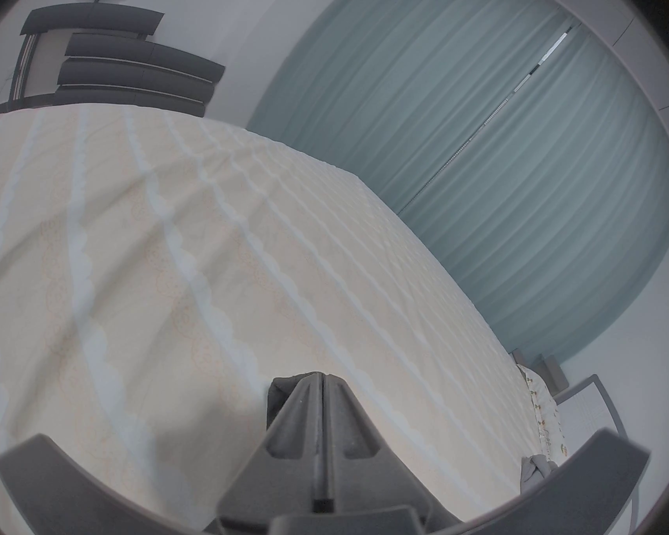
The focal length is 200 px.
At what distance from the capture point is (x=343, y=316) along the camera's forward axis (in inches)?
8.22

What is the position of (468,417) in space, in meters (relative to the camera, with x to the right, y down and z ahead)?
(0.209, 0.224, 0.232)

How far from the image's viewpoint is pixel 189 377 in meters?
0.086

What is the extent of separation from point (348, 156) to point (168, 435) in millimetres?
1553

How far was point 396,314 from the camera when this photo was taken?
28.5 cm

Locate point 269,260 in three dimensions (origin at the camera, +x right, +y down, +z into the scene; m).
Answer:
(-0.063, -0.007, 0.190)

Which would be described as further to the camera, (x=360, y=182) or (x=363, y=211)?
(x=360, y=182)

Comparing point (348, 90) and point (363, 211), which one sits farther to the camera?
point (348, 90)

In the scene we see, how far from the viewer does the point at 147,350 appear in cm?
7.8

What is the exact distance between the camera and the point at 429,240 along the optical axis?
124.7cm

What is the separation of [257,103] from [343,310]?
2.192m

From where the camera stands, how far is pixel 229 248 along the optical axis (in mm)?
167

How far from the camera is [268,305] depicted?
0.156m

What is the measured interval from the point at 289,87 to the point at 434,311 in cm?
198.7

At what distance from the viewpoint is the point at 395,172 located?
48.52 inches

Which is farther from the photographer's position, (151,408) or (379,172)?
(379,172)

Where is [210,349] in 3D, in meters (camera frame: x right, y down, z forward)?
(-0.075, 0.049, 0.104)

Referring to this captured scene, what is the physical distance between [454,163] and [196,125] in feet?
4.256

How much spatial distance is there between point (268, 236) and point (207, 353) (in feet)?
0.467

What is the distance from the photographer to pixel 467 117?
3.083ft

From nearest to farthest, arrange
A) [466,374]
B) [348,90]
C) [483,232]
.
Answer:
[466,374] → [483,232] → [348,90]

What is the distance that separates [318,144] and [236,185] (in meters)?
1.433

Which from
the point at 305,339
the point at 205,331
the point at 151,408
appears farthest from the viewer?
the point at 305,339
